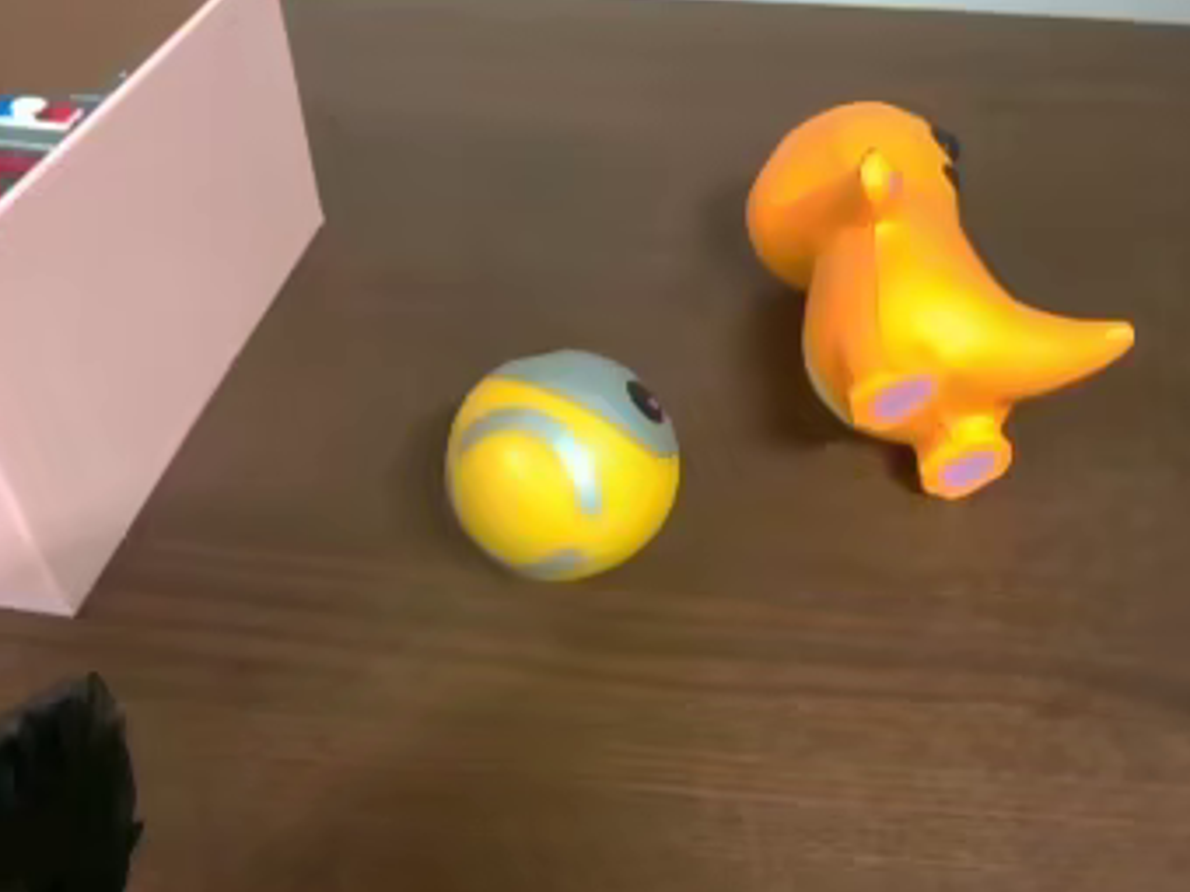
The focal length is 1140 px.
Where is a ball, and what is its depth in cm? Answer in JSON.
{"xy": [565, 466], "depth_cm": 27.7}
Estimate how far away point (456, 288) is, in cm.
39.6
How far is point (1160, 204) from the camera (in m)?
0.45
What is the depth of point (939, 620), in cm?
29.0
